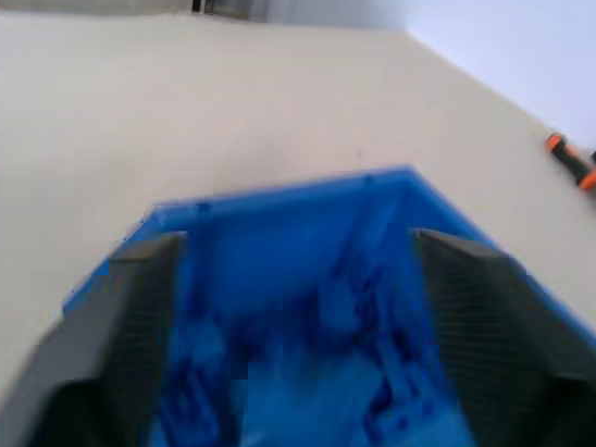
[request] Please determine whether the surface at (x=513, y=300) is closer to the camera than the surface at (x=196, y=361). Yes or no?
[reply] yes
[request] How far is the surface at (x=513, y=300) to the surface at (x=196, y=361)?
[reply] 0.155 m
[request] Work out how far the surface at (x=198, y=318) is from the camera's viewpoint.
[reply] 0.209 m
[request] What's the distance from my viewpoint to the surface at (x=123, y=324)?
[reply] 0.064 m
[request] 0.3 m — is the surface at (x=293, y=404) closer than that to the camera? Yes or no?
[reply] yes
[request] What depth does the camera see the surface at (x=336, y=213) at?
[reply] 0.231 m
